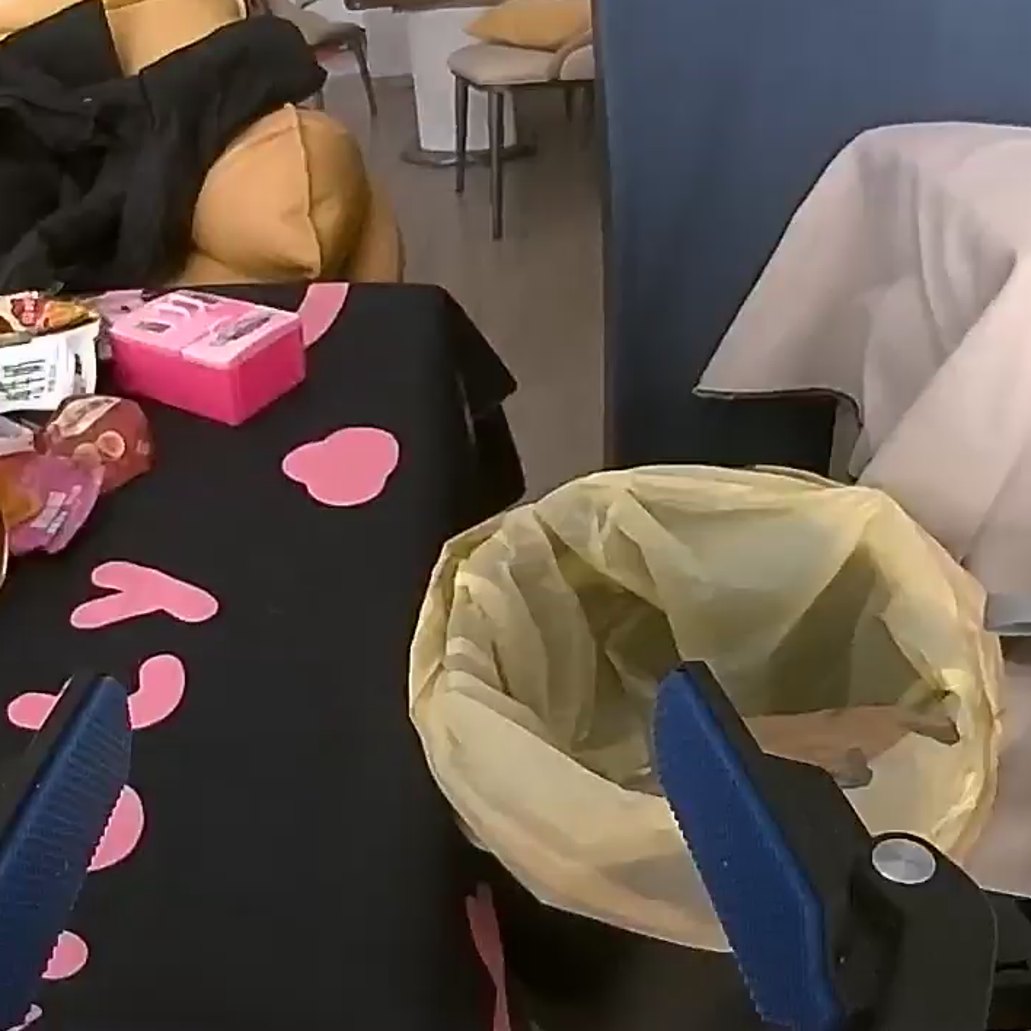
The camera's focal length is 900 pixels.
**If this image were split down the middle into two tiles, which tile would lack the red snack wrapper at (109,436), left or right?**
Right.

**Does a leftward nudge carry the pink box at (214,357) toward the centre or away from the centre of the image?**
Away from the centre.

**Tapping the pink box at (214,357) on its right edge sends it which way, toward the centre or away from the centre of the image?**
Away from the centre.

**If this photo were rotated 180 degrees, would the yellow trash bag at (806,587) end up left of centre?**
Yes.

